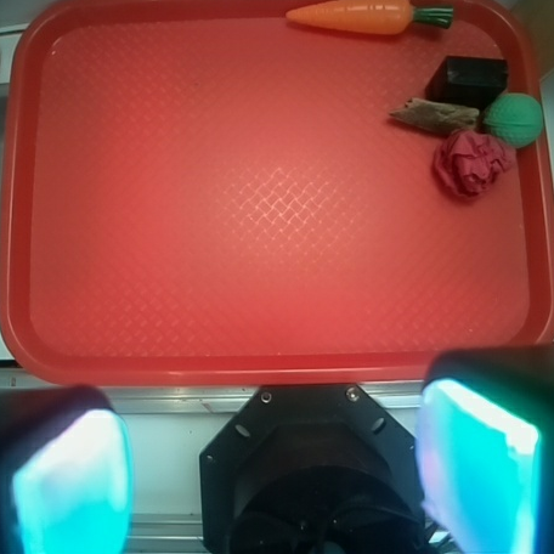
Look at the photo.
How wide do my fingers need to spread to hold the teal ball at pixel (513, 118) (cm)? ~4.0 cm.
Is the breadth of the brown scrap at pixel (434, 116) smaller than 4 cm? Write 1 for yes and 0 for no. 1
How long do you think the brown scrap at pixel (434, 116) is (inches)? ~2.6 in.
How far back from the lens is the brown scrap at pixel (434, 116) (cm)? ~29.5 cm.
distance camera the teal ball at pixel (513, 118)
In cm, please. ~27.6 cm.
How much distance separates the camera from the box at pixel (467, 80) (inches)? ~10.8 in.
